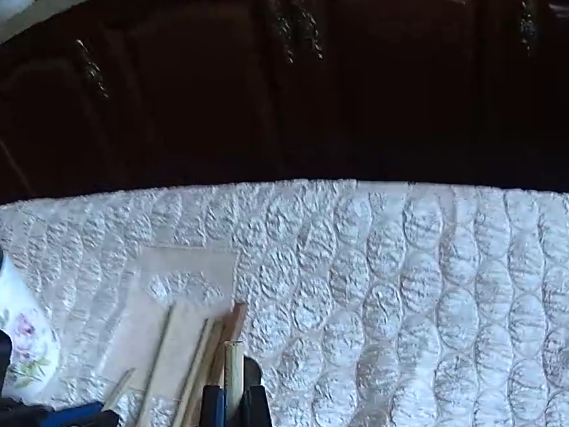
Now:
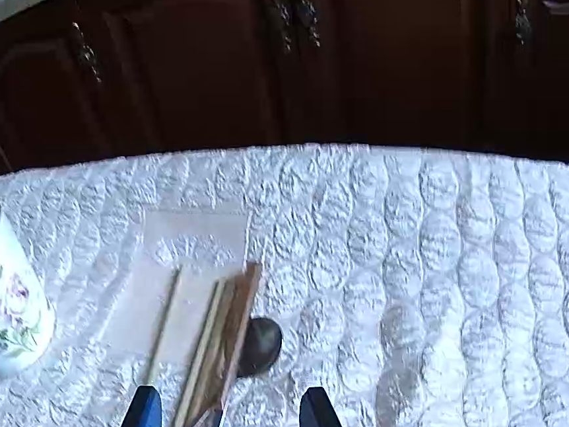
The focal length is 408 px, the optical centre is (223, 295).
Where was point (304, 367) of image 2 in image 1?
[281, 405]
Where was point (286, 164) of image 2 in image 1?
[272, 203]
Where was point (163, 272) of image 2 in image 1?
[157, 308]
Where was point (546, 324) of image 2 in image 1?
[524, 365]
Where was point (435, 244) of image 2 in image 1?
[416, 285]
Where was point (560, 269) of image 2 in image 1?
[543, 308]
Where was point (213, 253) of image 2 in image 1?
[204, 290]
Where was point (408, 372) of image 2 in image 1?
[378, 413]
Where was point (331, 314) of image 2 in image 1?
[310, 354]
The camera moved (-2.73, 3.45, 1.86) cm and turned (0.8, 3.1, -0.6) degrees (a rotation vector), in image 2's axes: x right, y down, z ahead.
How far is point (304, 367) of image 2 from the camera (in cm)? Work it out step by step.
Same point in image 1: (281, 405)
Lens distortion: small
Without the rotation = (281, 405) rotated by (-0.8, -3.1, 0.6) degrees = (258, 411)
Shift in x = 258 - 304 = -46 px
Pixels from centre = 258 - 223 = 35 px
Depth = (focal length * move right - pixels from centre * move ahead) / shift = (408 * (-2.73) - 35 * 1.86) / (-46) = (-1113.84 - 65.1) / (-46) = -1178.94 / (-46) = 25.6 cm
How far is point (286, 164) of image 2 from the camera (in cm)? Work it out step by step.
Same point in image 1: (272, 203)
Lens distortion: too large to triangulate
Depth by eye: about 31.7 cm
